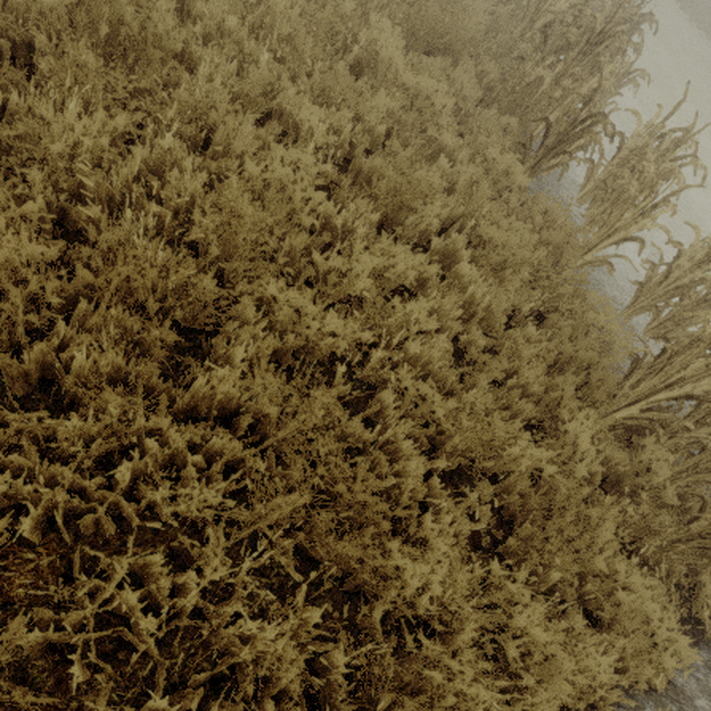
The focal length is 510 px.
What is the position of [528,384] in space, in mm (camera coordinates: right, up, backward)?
(1674, -290, -4740)

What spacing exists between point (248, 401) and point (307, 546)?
37.5 inches

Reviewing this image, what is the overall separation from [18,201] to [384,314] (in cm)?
247

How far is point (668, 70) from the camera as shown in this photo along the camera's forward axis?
63.8 ft

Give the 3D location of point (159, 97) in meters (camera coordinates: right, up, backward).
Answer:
(-1.44, 1.90, -4.12)

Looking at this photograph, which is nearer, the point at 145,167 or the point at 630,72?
the point at 145,167

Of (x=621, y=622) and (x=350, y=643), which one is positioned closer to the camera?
(x=350, y=643)

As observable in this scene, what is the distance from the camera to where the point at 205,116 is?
419 cm

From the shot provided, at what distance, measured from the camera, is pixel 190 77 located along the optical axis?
4.78 meters

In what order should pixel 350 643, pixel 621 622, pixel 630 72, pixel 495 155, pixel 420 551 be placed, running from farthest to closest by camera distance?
pixel 630 72
pixel 495 155
pixel 621 622
pixel 420 551
pixel 350 643

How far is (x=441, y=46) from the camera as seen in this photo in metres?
7.11

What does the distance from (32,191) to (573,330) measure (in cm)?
488

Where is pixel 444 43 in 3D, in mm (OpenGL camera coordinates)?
(1331, 4459, -7672)

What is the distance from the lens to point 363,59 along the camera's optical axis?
21.0 feet

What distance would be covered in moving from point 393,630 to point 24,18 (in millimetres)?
4976

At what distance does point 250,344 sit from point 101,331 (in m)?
0.90

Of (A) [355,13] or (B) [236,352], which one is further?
(A) [355,13]

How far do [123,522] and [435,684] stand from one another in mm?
1886

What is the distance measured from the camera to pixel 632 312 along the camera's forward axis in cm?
688

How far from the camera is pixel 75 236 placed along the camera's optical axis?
141 inches

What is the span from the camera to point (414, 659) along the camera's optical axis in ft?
9.27

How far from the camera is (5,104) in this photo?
3708mm

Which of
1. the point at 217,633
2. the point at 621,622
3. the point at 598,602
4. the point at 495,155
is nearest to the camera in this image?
the point at 217,633
